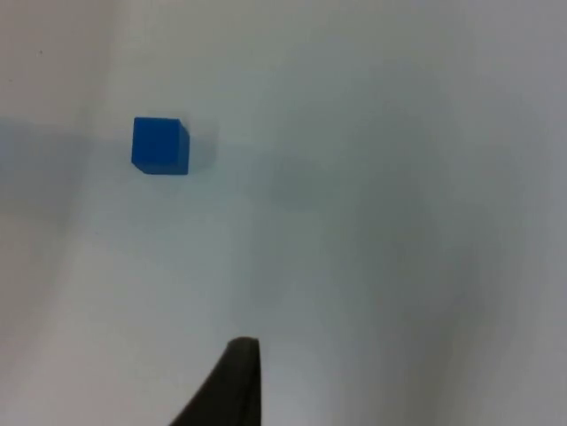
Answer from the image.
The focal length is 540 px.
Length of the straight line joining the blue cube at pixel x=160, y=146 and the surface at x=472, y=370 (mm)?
249 mm
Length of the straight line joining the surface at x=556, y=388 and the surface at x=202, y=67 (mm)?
325 mm
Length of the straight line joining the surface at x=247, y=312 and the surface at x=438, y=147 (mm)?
175 mm
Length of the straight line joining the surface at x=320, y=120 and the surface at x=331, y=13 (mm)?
80 mm
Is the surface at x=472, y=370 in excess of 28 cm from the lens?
Yes
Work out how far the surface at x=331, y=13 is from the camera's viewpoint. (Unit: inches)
15.6 in
